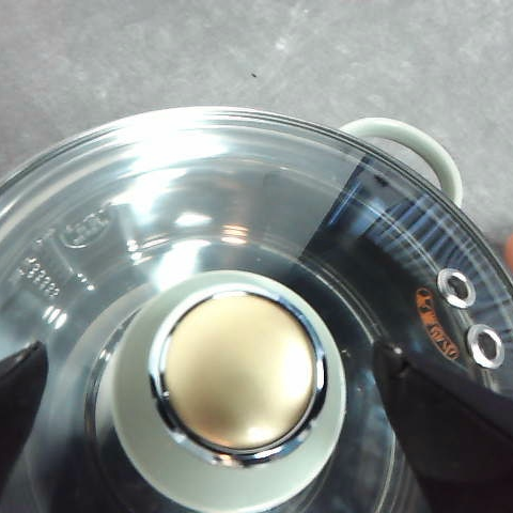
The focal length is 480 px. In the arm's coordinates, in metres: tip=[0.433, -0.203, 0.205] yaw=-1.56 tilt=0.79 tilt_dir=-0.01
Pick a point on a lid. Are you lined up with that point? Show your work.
Lid: at (154, 200)
Where the gripper would land if it went straight down: (210, 355)
Offset right in the image ≈ -0.025 m
Offset up in the image ≈ 0.090 m
Image right, in the arm's axes = (cos(yaw), sin(yaw)) = (cos(-1.56), sin(-1.56)) = (0.011, -1.000)
Image up, in the arm's axes = (-sin(yaw), cos(yaw)) = (1.000, 0.011)
Move = offset right × image right + offset up × image up = -0.025 × (0.011, -1.000) + 0.090 × (1.000, 0.011) = (0.090, 0.026) m
Goal = tip + move = (0.433, -0.203) + (0.090, 0.026) = (0.523, -0.177) m
Distance to move = √(0.090² + 0.026²) = 0.094 m
Lined up (within 0.02 m)? 0.094 ≥ 0.02, so no
